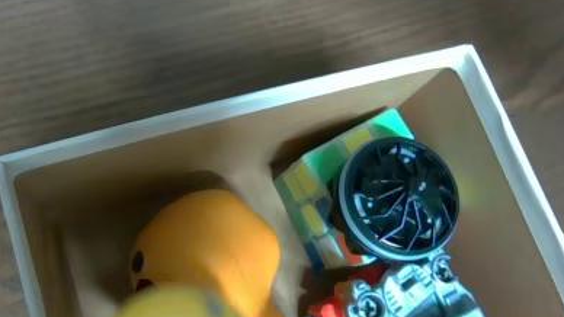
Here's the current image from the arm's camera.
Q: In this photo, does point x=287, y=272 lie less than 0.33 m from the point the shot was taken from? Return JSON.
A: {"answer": true}
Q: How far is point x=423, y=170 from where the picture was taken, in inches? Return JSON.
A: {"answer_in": 7.8}
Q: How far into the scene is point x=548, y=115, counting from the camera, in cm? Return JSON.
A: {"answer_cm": 34.1}
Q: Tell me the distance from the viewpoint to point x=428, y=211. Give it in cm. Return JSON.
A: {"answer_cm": 19.3}
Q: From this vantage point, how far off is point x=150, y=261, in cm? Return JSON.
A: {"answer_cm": 18.8}
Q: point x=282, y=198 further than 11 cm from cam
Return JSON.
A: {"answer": true}
